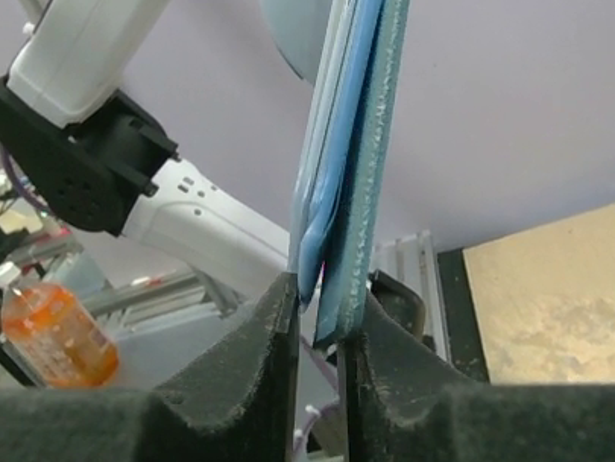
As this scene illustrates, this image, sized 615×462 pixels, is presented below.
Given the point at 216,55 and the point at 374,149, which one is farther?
the point at 216,55

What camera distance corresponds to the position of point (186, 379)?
0.08 m

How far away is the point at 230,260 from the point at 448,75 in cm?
35.8

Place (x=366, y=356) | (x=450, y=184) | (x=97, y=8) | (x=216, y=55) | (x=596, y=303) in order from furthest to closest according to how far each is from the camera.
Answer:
(x=450, y=184)
(x=216, y=55)
(x=596, y=303)
(x=97, y=8)
(x=366, y=356)

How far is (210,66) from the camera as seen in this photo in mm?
698

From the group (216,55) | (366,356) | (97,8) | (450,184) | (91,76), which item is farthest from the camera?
(450,184)

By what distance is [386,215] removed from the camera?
0.80 m

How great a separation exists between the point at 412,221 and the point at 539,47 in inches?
10.58

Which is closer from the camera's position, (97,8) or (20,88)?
(97,8)

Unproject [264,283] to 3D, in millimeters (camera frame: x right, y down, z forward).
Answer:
(-34, 41, 477)

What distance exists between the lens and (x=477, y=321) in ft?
2.10

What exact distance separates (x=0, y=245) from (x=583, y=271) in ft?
4.79

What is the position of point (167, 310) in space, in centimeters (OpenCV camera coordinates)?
(-21.8, 12.4, 93.8)

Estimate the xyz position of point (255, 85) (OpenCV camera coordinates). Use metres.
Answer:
(-0.061, -0.171, 0.702)

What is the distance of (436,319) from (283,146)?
27.9cm

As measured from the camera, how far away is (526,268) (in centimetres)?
67.1

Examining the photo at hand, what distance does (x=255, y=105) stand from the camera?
717 mm

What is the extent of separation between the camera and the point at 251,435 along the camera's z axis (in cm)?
6.1

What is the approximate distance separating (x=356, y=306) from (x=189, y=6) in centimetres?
62.8

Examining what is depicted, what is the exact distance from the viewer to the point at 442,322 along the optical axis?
0.66 meters

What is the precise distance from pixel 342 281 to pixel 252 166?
0.67 meters

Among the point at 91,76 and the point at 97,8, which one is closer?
the point at 97,8

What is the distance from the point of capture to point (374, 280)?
0.51 meters
